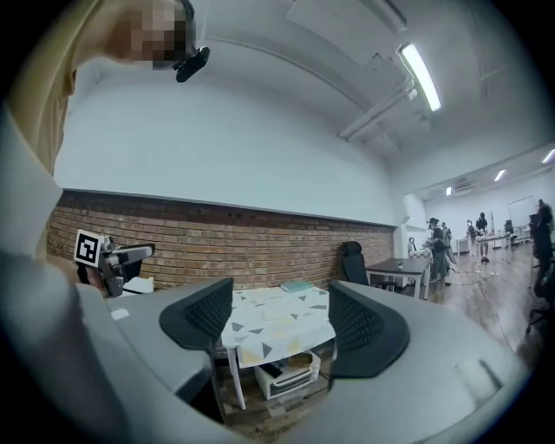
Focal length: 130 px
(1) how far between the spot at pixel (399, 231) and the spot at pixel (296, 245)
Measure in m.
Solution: About 2.63 metres.
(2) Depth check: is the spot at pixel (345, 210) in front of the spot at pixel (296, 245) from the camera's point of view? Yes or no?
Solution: No.
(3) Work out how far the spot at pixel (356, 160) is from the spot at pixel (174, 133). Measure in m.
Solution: About 2.30 metres.
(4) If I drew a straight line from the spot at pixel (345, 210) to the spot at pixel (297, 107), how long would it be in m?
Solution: About 1.45 metres.
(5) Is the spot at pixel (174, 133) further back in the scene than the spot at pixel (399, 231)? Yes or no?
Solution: No.
